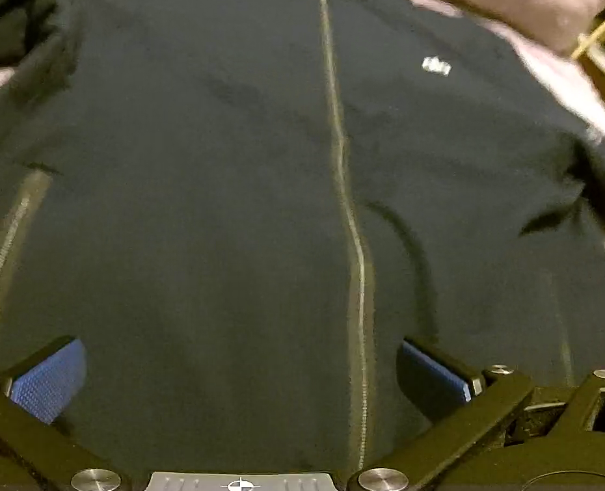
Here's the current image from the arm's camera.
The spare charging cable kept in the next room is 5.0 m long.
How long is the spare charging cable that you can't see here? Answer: The spare charging cable is 5.0 m long.
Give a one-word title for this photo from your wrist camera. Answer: Jacket
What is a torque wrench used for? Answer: A torque wrench is used to tighten a bolt or nut to a specific torque.
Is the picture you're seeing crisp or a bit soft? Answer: It's a bit soft, with fine detail smeared on the dark fabric.
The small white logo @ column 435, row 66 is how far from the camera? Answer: 452 mm
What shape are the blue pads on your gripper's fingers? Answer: They look like flat, roughly rectangular slabs seen at an angle.
